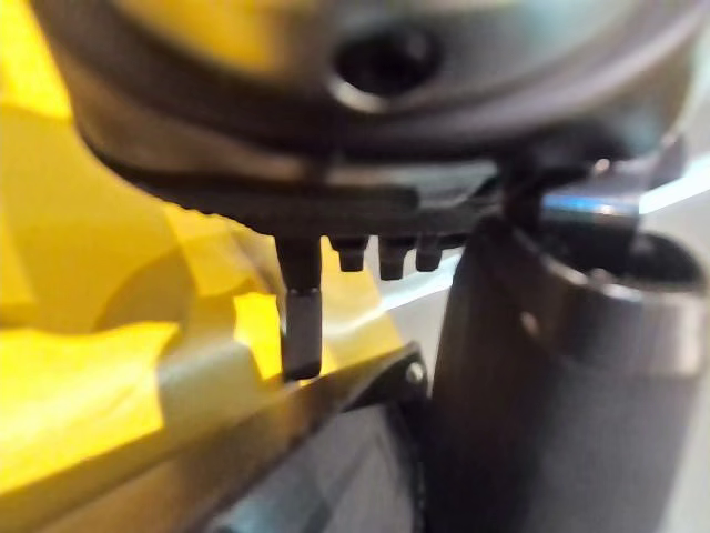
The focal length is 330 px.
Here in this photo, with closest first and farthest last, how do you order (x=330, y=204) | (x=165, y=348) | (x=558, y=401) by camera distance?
(x=558, y=401) < (x=330, y=204) < (x=165, y=348)

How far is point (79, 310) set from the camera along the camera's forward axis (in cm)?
7.8

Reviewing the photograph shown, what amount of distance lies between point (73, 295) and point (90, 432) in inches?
1.23

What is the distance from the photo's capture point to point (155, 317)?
0.12 meters

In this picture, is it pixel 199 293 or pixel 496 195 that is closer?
pixel 496 195

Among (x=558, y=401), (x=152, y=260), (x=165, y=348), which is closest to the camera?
(x=558, y=401)

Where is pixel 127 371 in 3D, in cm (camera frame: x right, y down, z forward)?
(-8.3, 2.9, 11.3)

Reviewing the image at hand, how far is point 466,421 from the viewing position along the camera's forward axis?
0.06 metres

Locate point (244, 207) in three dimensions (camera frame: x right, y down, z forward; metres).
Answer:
(-0.026, -0.016, 0.069)

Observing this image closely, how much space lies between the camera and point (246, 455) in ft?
0.22

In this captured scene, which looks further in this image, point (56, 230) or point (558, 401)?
point (56, 230)

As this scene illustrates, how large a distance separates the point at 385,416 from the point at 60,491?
0.238 feet

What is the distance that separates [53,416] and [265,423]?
4.3 cm

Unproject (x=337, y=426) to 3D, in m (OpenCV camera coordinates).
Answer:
(-0.008, 0.033, 0.077)

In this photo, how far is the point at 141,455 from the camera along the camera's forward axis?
9.2 cm

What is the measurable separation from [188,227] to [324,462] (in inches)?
3.42

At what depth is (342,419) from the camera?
0.08m

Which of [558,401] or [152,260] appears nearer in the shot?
[558,401]

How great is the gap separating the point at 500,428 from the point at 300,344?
0.08 m

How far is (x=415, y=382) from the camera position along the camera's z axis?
0.11 metres

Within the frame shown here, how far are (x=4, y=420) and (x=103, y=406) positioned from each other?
0.02 meters

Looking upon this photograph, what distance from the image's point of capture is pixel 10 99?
2.93 inches

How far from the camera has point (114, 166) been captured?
0.198ft
